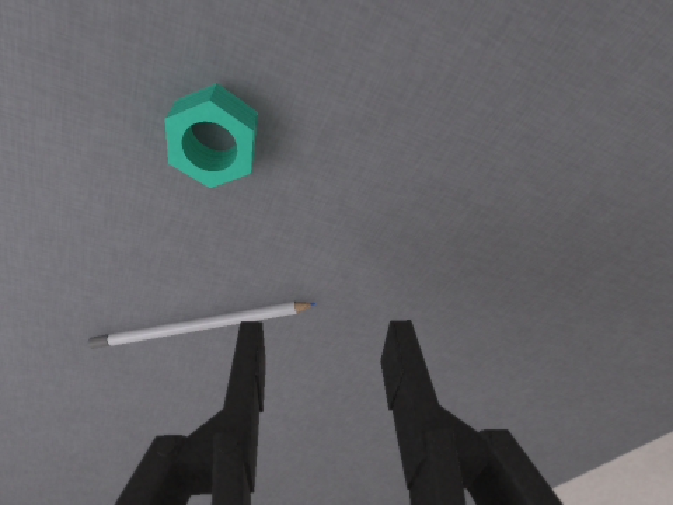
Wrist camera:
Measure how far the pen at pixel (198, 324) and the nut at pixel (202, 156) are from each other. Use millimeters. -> 114 mm.
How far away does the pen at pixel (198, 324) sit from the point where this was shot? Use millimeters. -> 246 mm.
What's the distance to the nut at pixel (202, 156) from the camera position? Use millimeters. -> 171 mm.
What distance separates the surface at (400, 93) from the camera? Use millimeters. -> 168 mm.
